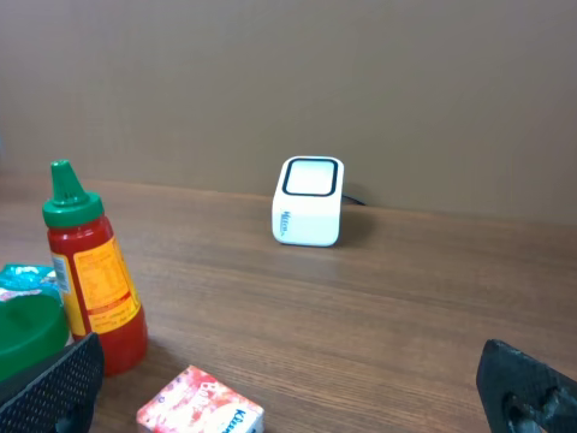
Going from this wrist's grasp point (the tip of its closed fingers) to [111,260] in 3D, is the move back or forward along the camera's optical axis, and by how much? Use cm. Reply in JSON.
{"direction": "forward", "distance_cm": 20.7}

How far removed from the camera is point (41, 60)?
2.368ft

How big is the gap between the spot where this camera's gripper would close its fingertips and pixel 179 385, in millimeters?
225

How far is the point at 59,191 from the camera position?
27.8 cm

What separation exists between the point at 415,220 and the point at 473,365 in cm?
28.5

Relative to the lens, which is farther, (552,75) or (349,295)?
(552,75)

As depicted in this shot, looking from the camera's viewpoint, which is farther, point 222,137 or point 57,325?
point 222,137

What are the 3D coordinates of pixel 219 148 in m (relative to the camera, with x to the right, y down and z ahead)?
(-0.121, -0.119, 0.685)

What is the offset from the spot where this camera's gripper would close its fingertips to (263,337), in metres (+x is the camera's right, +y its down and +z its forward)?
(-0.024, 0.081, 0.277)

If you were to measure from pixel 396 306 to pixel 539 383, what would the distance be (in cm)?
34.7

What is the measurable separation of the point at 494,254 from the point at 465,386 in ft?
0.765

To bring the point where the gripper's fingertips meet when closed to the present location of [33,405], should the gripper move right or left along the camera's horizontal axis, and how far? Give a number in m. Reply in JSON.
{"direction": "left", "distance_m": 0.047}

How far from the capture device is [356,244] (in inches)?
20.71

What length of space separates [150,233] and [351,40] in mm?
400

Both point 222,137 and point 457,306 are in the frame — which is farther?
point 222,137

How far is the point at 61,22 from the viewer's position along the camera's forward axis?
0.673 m

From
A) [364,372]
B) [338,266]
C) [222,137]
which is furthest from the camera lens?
[222,137]

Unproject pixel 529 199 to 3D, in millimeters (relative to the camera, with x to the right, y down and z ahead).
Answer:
(350, -25, 559)

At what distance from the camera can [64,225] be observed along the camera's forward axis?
277mm

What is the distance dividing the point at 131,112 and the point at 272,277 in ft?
1.467

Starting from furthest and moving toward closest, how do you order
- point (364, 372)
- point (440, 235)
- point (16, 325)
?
point (440, 235) → point (364, 372) → point (16, 325)

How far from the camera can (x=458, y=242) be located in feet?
1.719

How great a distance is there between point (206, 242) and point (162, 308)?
0.145 metres

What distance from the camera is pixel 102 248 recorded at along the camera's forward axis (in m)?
0.295

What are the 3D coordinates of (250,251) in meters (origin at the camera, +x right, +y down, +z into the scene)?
(-0.050, 0.047, 0.518)

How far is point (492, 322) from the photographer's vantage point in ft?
1.247

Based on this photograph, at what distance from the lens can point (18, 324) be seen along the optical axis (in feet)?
0.890
